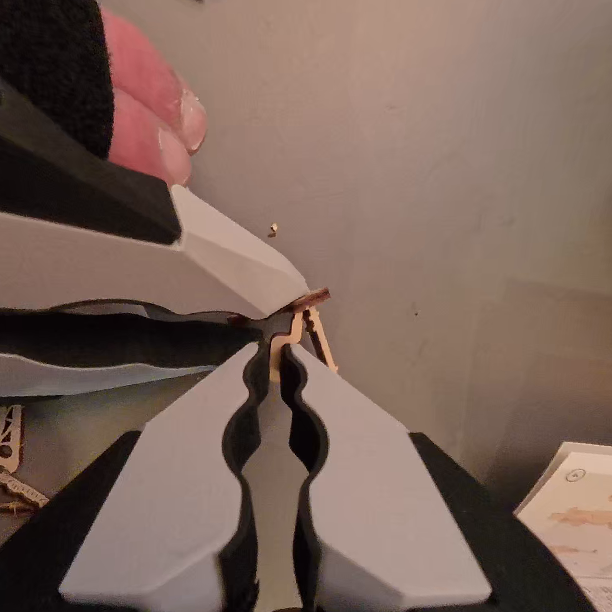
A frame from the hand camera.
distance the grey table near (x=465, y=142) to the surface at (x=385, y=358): 0.081 m.
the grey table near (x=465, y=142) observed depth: 0.176 m.
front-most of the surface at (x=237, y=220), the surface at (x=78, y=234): The surface at (x=78, y=234).
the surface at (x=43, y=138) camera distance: 0.065 m.
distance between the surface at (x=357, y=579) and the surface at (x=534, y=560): 0.028 m.
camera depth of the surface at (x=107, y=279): 0.088 m.
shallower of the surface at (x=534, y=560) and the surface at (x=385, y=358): The surface at (x=534, y=560).
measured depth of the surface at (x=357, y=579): 0.061 m.
